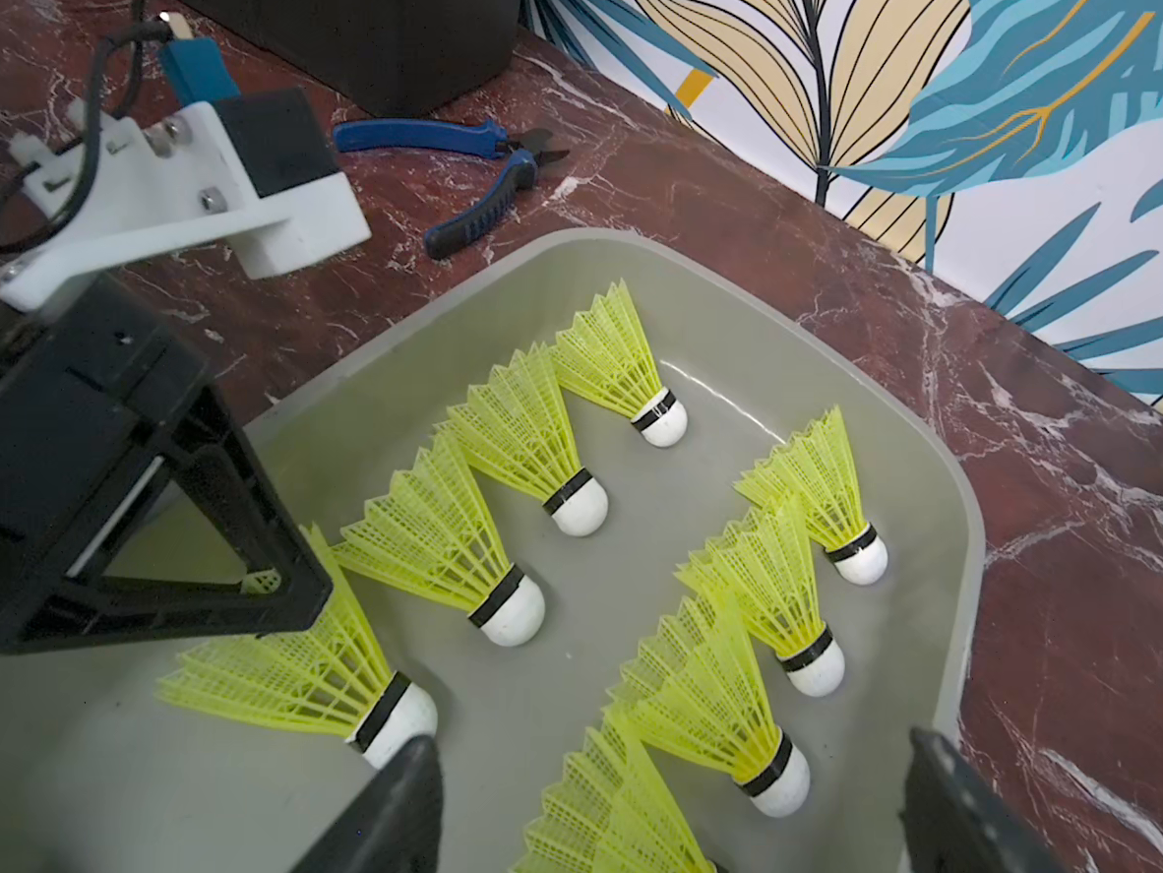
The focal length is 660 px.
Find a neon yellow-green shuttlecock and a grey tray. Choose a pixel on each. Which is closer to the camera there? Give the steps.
Neon yellow-green shuttlecock: at (422, 541), depth ≈ 24.5 cm
Grey tray: at (54, 829), depth ≈ 19.8 cm
Compare the depths: 19.8 < 24.5
Closer: grey tray
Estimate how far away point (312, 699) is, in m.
0.21
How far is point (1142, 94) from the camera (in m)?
0.46
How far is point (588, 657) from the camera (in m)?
0.28
